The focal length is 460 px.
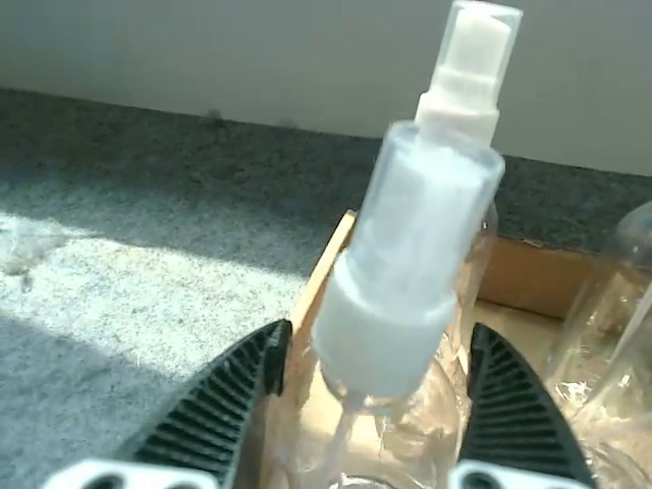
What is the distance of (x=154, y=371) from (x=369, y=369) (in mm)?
147

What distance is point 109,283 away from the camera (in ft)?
0.810

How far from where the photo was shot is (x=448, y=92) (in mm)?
121

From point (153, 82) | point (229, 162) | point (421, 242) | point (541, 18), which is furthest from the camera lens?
point (153, 82)

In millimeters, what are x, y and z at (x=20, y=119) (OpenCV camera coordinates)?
(-258, -102, 374)

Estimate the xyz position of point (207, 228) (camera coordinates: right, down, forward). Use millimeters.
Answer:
(-78, -10, 275)

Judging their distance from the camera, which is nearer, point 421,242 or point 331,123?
point 421,242

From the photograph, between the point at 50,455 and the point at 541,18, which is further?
the point at 541,18

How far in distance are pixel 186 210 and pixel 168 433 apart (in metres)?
0.225

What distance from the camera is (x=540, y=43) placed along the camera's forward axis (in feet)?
0.862

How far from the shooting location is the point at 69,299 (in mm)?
240

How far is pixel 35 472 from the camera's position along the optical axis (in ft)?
0.585

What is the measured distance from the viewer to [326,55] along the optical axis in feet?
1.002

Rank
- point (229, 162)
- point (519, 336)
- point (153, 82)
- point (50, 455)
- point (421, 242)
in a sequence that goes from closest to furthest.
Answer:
point (421, 242) < point (50, 455) < point (519, 336) < point (229, 162) < point (153, 82)

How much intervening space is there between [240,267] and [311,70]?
151 mm

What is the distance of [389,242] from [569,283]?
15.2 cm

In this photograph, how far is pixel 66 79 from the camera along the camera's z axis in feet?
1.273

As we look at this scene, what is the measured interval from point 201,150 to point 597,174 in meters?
0.272

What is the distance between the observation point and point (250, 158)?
326 millimetres

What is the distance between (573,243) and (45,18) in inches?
16.04

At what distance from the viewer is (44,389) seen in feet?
0.669

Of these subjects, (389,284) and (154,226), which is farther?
(154,226)

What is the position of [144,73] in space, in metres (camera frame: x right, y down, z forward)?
(-0.151, -0.134, 0.360)
